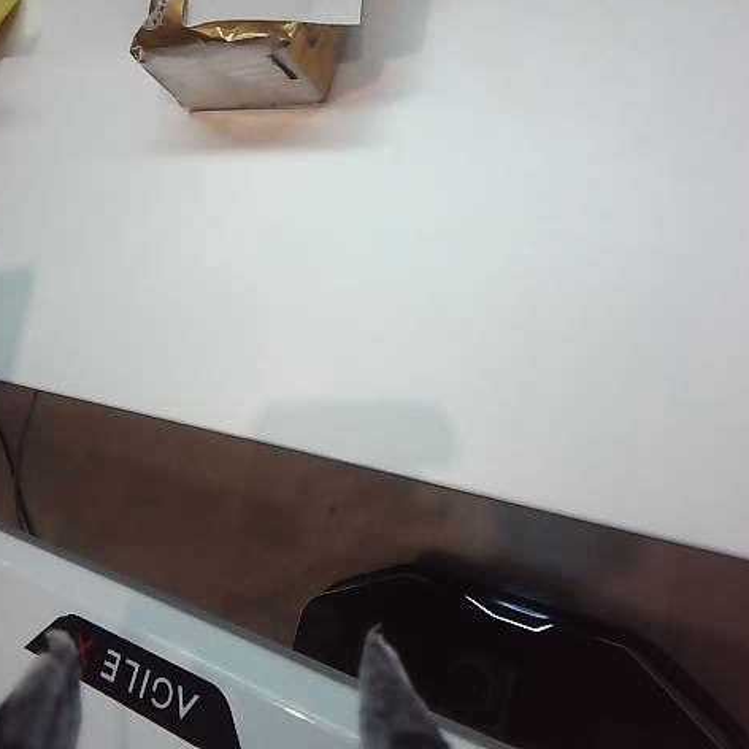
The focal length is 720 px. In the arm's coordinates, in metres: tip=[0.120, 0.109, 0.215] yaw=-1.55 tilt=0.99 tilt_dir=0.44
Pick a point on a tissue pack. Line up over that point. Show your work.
Tissue pack: at (245, 51)
Spot straight below the gripper: (709, 623)
Error right in the picture ≈ -0.110 m
Error up in the picture ≈ 0.256 m
Picture right, in the arm's axes = (cos(yaw), sin(yaw)) = (cos(-1.55), sin(-1.55)) = (0.021, -1.000)
Picture up, in the arm's axes = (-sin(yaw), cos(yaw)) = (1.000, 0.021)
Move = error right * picture right + error up * picture up = -0.110 * (0.021, -1.000) + 0.256 * (1.000, 0.021) = (0.254, 0.115) m
Goal = tip + move = (0.120, 0.109) + (0.254, 0.115) = (0.374, 0.224) m
Distance to move = sqrt(0.254^2 + 0.115^2) = 0.279 m
Already lined up (within 0.02 m)? 0.279 >= 0.02, so no
